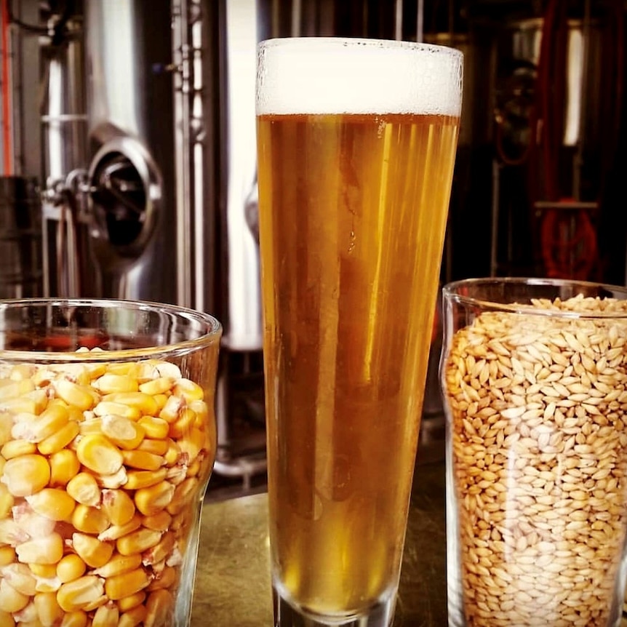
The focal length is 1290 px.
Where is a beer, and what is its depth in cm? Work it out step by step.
Position in the image: (348, 340)
Edges: (330, 616), (359, 110)
Size in the image = √((359 - 330)² + (616 - 110)²) = 507 px
Physical size ≈ 15.5 cm
Distance = focal length · physical size / size in the image = 1290 · 15.5 / 507 = 39.4 cm
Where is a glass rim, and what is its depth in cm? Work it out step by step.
Position in the image: (359, 43)
Edges: (262, 40), (462, 53)
Size in the image = √((462 - 262)² + (53 - 40)²) = 200 px
Physical size ≈ 6.0 cm
Distance = focal length · physical size / size in the image = 1290 · 6.0 / 200 = 38.7 cm
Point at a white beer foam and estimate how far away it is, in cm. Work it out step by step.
Position in the image: (357, 76)
Edges: (258, 75), (460, 79)
Size in the image = √((460 - 258)² + (79 - 75)²) = 202 px
Physical size ≈ 6.0 cm
Distance = focal length · physical size / size in the image = 1290 · 6.0 / 202 = 38.3 cm
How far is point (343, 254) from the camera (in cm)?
38.4
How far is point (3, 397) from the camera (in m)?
0.345
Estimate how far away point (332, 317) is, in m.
0.389
